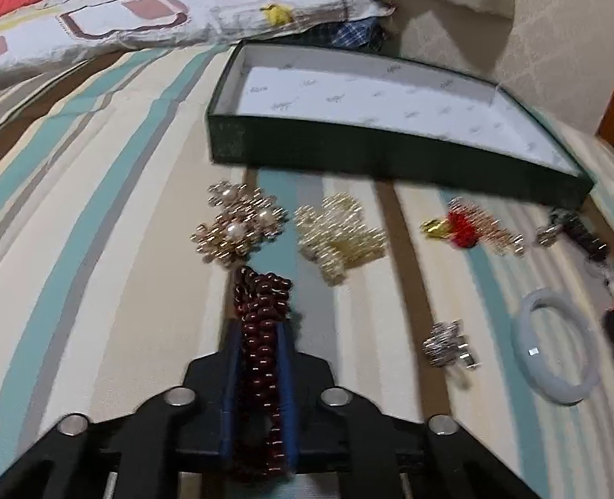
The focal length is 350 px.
> Need depth of point (481, 414) from the camera. Give it in centimetres. Digits only.
12.6
> Which of the two, point (74, 211) or point (396, 123), is further from the camera?
point (396, 123)
> Along the viewing direction, how far away is point (66, 240)? Give it in centimetres. Digits only.
15.6
